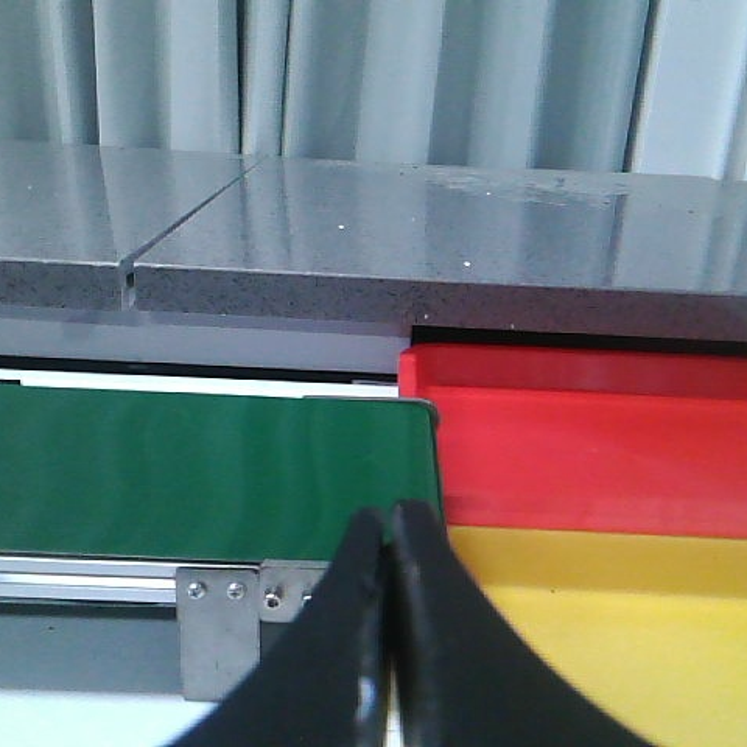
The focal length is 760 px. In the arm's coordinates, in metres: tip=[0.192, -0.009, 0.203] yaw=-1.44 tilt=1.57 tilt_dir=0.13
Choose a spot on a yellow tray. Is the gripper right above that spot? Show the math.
Yellow tray: at (699, 652)
Where the gripper would land: below the image
Gap right in the image ≈ 0.147 m
Gap up in the image ≈ 0.193 m
Image right, in the arm's axes = (cos(yaw), sin(yaw)) = (cos(-1.44), sin(-1.44)) = (0.130, -0.991)
Image up, in the arm's axes = (-sin(yaw), cos(yaw)) = (0.991, 0.130)
Move = gap right × image right + gap up × image up = 0.147 × (0.130, -0.991) + 0.193 × (0.991, 0.130) = (0.210, -0.121) m
Goal = tip + move = (0.192, -0.009) + (0.210, -0.121) = (0.402, -0.130) m
Length of the move = √(0.210² + (-0.121)²) = 0.242 m
Lined up (within 0.02 m)? 0.242 ≥ 0.02, so no
